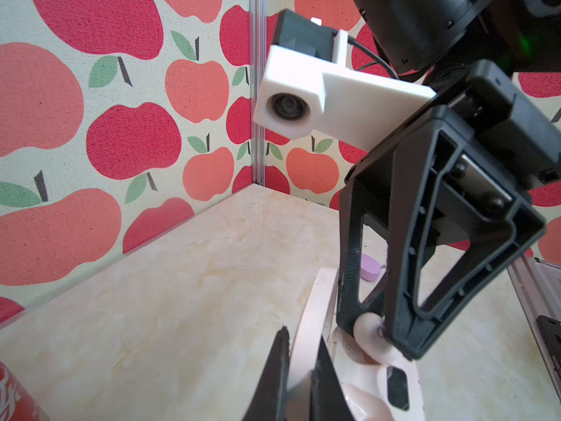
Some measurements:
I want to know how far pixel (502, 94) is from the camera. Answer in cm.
Around 8.5 cm.
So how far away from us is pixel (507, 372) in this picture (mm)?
That's 312 mm.
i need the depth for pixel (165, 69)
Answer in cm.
51.0 cm from the camera.
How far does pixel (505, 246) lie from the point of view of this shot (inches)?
It's 3.5 in away.
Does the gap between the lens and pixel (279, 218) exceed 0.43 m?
Yes
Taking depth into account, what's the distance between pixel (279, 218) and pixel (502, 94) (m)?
0.556 m or so.
